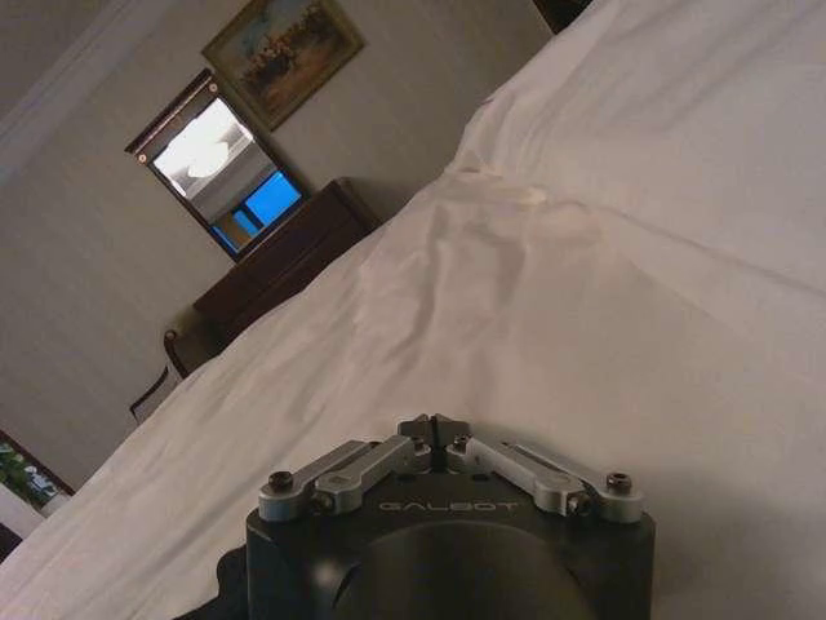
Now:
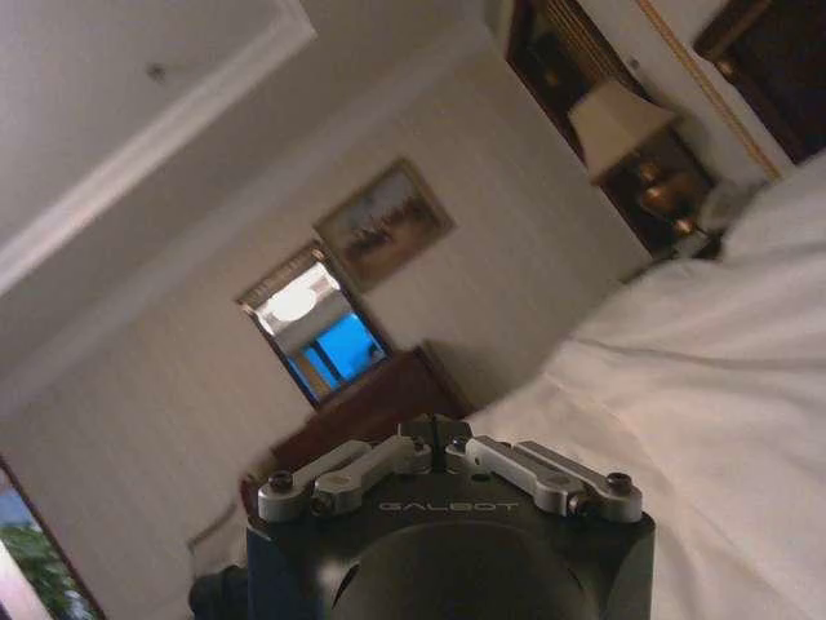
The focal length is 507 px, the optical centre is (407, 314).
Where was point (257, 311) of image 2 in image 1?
[156, 163]
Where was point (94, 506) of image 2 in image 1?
[21, 383]
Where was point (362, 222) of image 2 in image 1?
[258, 45]
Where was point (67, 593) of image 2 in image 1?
[26, 470]
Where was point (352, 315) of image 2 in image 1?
[262, 156]
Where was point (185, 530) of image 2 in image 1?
[123, 394]
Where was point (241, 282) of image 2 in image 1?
[131, 128]
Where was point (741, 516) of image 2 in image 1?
[546, 141]
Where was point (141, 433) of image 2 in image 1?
[53, 304]
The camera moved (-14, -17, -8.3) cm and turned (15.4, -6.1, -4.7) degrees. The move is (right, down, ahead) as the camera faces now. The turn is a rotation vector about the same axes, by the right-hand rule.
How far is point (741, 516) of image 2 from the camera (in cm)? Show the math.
Same point in image 1: (546, 141)
Lens distortion: small
With the camera's turn undone = (546, 141) rotated by (-15.4, 6.1, 4.7) degrees = (606, 294)
Disparity in y = 294 - 516 = -222 px
Pixels from centre = 294 - 314 = -20 px
Depth = (focal length × move down - pixels from centre × move ahead) / disparity = (507 × (-17) - (-20) × (-8.3)) / (-222) = (-8619 - 166) / (-222) = -8785 / (-222) = 39.6 cm
